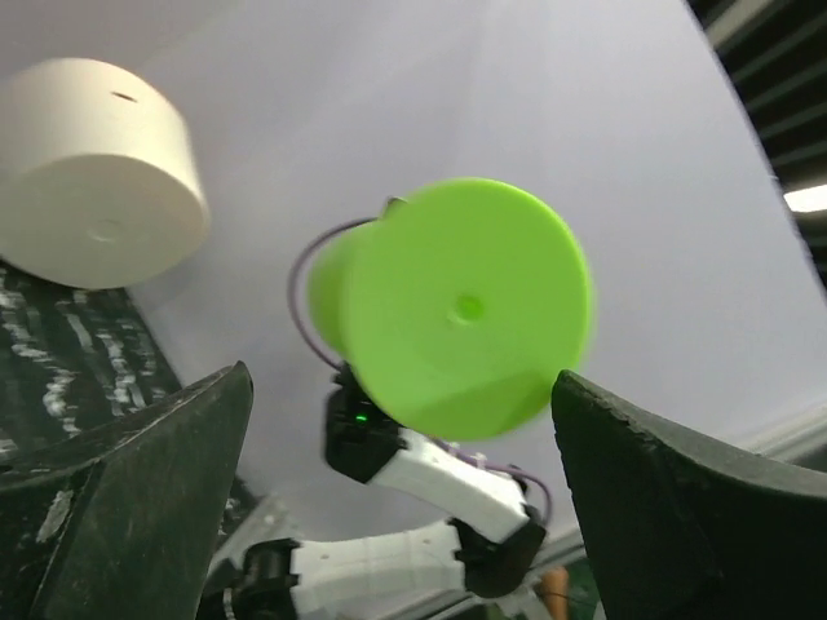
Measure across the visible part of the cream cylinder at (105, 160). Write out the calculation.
Physical span ~ 28.4 cm
Endpoints: (105, 63), (105, 287)
Span in pixels = 287 - 63 = 224 px
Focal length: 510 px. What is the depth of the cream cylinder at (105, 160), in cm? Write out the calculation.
Depth = focal length * physical span / span in pixels = 510 * 28.4 / 224 = 64.7 cm
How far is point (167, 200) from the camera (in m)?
0.615
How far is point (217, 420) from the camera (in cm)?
12.5
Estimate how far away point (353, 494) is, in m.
0.871
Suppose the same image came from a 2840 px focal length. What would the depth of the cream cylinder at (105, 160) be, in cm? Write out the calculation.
Depth = focal length * physical span / span in pixels = 2840 * 28.4 / 224 = 360.1 cm
